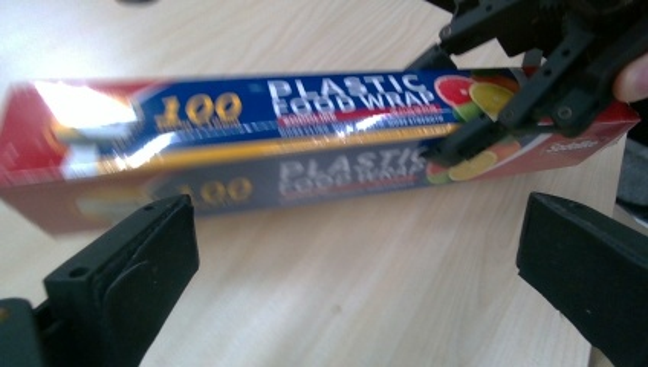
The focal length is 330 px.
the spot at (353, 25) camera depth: 388 millimetres.
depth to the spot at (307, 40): 363 millimetres.
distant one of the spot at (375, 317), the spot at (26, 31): The spot at (26, 31).
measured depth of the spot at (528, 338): 218 millimetres.
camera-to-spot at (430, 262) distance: 239 millimetres.
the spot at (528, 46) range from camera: 194 millimetres.
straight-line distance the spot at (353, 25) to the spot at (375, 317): 323 millimetres.
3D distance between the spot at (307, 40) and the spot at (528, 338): 334 millimetres.
